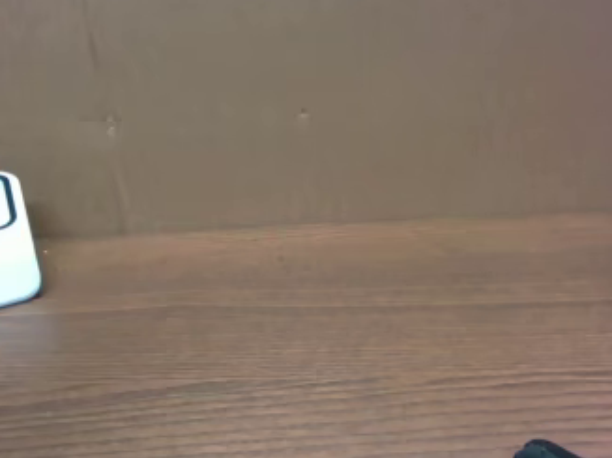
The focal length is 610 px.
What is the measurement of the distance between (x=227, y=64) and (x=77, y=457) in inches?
14.89

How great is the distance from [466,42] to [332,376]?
339mm

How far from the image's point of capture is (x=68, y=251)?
1.983 feet

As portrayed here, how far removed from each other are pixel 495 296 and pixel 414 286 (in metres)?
0.061

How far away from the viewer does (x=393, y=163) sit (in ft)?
2.039

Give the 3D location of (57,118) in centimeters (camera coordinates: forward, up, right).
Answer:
(58.9, 11.2, -25.2)

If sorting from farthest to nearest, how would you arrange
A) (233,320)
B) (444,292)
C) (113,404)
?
(444,292) > (233,320) > (113,404)

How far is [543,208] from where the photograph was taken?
2.124 ft

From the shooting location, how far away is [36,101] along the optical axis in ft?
1.906

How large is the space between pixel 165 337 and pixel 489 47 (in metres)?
0.386

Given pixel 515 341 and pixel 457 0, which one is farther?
pixel 457 0

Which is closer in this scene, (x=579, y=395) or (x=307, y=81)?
(x=579, y=395)

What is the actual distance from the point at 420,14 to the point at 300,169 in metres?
0.178

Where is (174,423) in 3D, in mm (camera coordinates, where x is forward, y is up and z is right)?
(368, -122, -82)

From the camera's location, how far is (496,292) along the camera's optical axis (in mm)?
506

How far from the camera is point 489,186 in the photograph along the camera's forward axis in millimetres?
636

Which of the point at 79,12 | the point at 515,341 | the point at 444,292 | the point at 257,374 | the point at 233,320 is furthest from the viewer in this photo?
the point at 79,12

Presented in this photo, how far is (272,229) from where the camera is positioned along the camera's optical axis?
63.5 centimetres

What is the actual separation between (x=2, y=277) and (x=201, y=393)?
22.3cm

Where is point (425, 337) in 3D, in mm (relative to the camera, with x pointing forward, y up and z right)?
(449, -78, 84)

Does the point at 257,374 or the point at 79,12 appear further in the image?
the point at 79,12

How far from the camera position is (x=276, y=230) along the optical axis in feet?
2.065

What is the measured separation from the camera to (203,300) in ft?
1.664
